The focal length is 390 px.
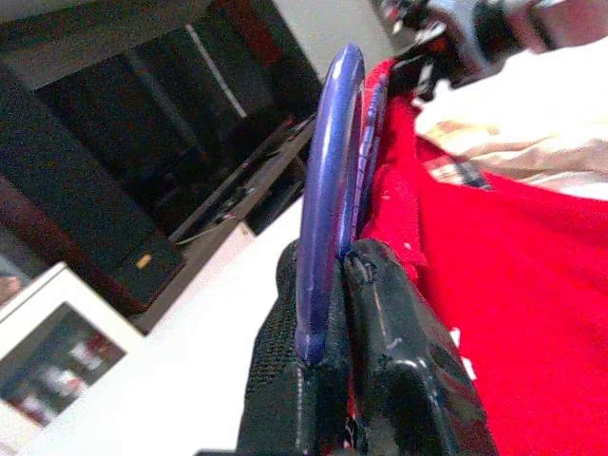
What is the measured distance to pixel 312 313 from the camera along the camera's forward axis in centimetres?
6.1

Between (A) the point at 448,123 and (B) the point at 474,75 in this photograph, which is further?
(A) the point at 448,123

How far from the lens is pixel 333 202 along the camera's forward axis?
61 mm

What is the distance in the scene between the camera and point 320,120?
0.065 meters

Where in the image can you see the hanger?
(328, 190)

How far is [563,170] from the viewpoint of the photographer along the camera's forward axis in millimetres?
379

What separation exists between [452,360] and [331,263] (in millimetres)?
26

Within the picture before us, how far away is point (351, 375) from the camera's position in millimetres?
66

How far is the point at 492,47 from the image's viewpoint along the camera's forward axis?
271 millimetres

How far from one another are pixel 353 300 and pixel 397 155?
0.607 ft

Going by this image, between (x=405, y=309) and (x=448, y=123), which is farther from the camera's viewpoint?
(x=448, y=123)

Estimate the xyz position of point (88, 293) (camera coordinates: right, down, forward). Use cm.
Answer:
(-59.1, 17.4, 104.0)

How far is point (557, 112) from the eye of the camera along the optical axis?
481mm

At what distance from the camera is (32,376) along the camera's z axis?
3.078 ft

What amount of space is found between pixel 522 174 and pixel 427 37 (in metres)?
0.209

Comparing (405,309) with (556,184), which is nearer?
(405,309)

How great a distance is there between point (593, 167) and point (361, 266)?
1.238 ft

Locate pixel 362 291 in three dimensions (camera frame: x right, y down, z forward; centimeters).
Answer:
(1.0, 1.2, 7.2)
